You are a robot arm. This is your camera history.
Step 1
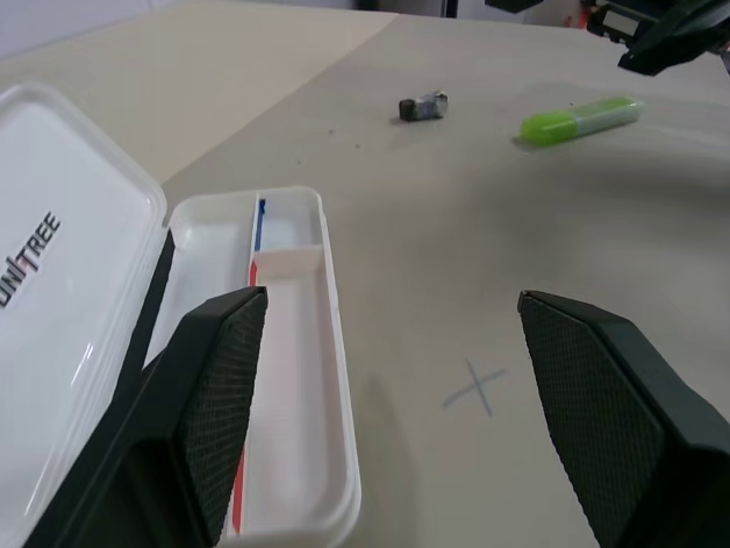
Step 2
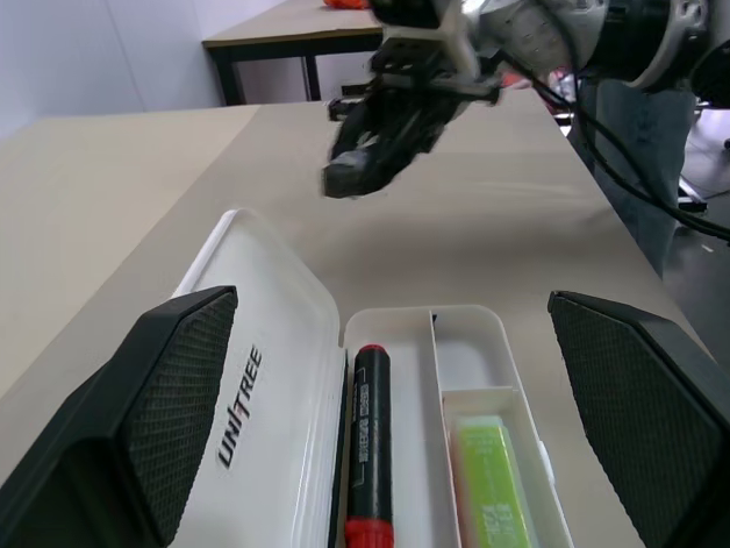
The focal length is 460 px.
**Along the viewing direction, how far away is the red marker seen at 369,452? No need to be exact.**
Around 203 millimetres

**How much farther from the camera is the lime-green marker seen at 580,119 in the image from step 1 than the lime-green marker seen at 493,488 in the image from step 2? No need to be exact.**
159 millimetres

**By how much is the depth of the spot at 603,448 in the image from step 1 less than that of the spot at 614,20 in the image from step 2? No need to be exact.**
209 millimetres

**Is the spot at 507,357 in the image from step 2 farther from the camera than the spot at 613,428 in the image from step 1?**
Yes

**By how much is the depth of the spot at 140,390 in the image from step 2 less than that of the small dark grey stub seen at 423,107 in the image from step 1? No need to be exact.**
312 millimetres

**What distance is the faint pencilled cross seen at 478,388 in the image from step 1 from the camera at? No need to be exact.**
Around 183 millimetres

